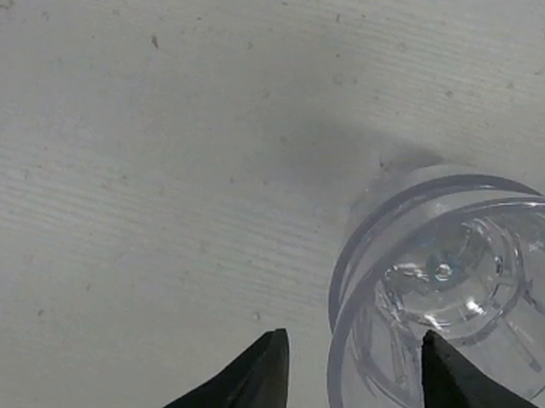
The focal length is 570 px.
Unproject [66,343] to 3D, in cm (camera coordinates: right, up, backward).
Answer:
(-9.7, -6.7, -28.4)

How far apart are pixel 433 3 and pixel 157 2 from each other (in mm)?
109

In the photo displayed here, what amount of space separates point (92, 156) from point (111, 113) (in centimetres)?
2.0

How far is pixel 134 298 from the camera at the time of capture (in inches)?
10.80

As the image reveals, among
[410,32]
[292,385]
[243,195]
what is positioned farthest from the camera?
[292,385]

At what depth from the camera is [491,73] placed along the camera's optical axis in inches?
9.14

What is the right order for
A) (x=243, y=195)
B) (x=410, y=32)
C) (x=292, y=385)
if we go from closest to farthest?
1. (x=410, y=32)
2. (x=243, y=195)
3. (x=292, y=385)

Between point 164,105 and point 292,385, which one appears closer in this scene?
point 164,105

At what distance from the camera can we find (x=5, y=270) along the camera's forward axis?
0.276m

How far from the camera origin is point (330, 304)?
26.1cm

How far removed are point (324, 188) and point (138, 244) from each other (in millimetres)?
88

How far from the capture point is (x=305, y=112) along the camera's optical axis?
244 millimetres

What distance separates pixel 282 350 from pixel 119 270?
0.481ft

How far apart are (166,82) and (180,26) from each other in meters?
0.023

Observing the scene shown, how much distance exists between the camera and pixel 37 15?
0.245m

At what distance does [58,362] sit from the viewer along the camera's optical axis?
28.7 centimetres

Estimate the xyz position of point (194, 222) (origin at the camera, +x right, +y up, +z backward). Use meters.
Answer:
(-0.034, -0.009, -0.262)

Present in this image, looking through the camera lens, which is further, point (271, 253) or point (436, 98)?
point (271, 253)

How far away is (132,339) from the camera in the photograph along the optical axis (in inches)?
11.04

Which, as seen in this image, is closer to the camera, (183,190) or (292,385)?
(183,190)

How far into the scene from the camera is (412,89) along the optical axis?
237 millimetres

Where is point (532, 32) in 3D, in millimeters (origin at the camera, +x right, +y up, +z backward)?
(106, 71, -226)

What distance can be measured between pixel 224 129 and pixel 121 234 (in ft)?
0.220
